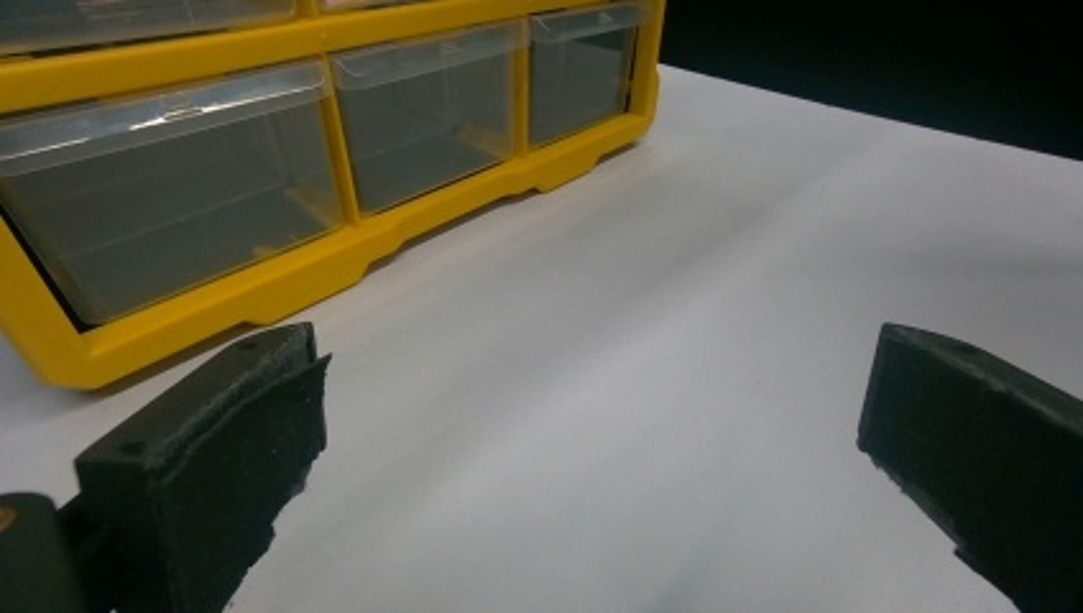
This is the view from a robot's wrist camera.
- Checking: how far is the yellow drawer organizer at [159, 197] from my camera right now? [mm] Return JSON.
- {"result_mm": 211}
